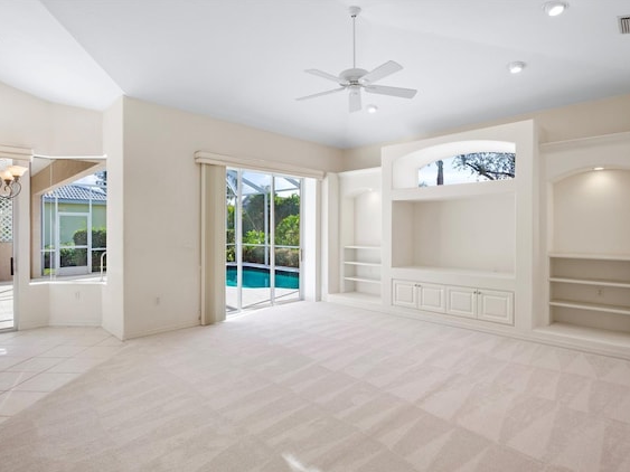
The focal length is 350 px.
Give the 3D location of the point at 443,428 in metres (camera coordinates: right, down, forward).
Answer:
(0.92, 1.38, 2.47)

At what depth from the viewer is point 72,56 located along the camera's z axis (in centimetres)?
388

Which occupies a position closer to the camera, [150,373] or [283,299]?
[150,373]

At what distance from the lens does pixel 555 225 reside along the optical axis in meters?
4.76

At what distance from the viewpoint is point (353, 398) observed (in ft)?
9.54

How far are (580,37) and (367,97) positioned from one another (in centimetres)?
267

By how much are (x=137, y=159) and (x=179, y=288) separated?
184 centimetres

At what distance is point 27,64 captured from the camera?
4122 millimetres

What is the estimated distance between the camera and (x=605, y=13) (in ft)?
10.4

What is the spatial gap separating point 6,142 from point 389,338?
18.8ft

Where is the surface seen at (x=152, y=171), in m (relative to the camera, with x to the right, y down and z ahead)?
(-2.20, -0.87, 4.70)

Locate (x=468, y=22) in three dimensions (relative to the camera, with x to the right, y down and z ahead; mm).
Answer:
(1572, -2185, 3528)

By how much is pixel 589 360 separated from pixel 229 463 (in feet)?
12.8

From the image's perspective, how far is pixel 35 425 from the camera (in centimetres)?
252

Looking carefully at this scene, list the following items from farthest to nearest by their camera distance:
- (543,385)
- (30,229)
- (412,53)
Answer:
(30,229)
(412,53)
(543,385)

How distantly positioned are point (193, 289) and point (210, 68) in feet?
9.89

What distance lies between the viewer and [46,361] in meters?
3.75

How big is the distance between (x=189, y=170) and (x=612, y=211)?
569cm

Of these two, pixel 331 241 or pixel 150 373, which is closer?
pixel 150 373

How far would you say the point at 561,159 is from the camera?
4427 mm

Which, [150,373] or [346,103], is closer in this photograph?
[150,373]

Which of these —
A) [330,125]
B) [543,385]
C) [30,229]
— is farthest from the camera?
[330,125]

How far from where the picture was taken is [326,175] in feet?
22.7
